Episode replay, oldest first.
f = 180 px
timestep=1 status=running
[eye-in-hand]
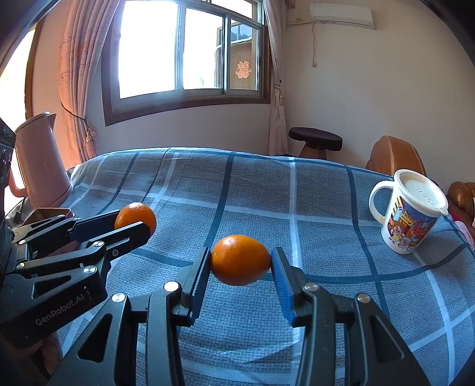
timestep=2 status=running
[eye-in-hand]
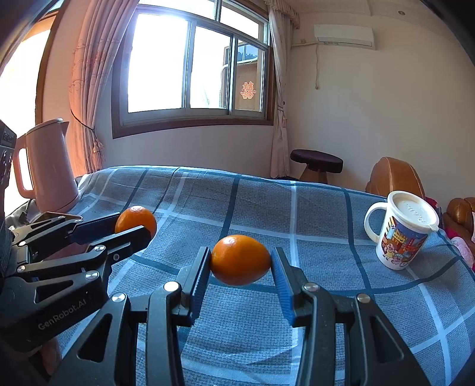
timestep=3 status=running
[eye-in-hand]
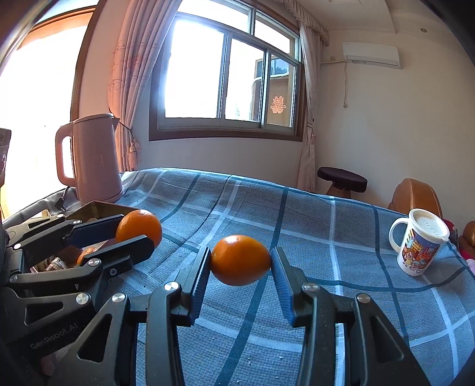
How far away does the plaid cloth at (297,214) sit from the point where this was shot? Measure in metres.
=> Around 0.34 metres
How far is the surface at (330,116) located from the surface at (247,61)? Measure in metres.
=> Around 1.34 metres
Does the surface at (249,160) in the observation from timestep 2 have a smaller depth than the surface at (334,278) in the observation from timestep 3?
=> Nope
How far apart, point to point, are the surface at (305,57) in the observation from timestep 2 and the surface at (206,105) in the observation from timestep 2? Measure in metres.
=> Around 1.61 metres
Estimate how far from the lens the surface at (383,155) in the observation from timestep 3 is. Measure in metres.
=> Around 1.65 metres
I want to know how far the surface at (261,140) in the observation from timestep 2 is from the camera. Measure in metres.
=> Around 2.08 metres
